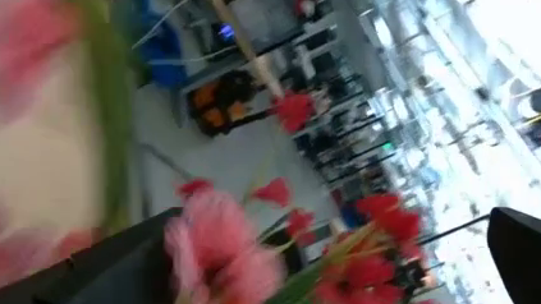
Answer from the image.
Are the camera and the spot at (251, 18) separated by more than 2 metres? Reply YES or NO. Answer: YES
Need to know if the spot at (152, 23) is further from the camera than the spot at (223, 165). Reply YES or NO. Answer: NO
Is the spot at (210, 70) less than 4.4 metres from the camera? Reply YES or NO. Answer: YES
Let me know whether the spot at (499, 224) is farther from the camera than 0.05 metres. Reply YES or NO. Answer: YES
